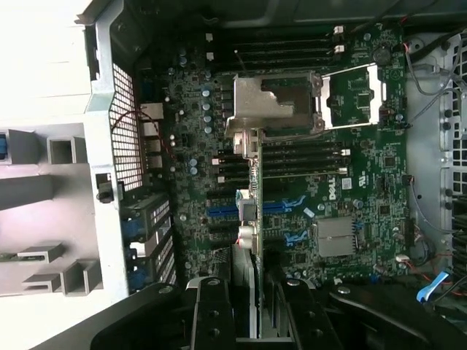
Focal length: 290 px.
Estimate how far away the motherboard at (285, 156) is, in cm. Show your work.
Physical span: about 30.3 cm
Endpoints: (147, 164), (405, 150)
Span in the image = sqrt((405 - 147)^2 + (164 - 150)^2) = 258 px
Distance = focal length * physical span / span in the image = 290 * 30.3 / 258 = 34.1 cm
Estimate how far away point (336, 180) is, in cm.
34.2
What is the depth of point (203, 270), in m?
0.347
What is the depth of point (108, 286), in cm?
19.2
